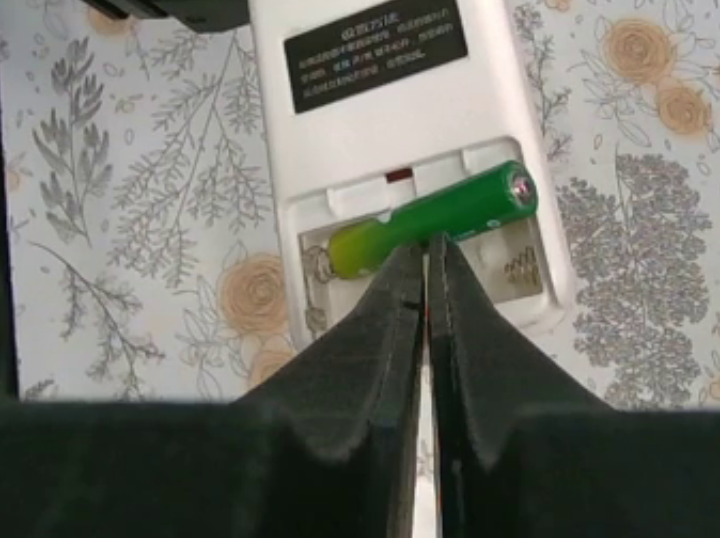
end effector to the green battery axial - 0.6 centimetres
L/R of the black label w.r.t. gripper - left
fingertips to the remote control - 3.0 centimetres
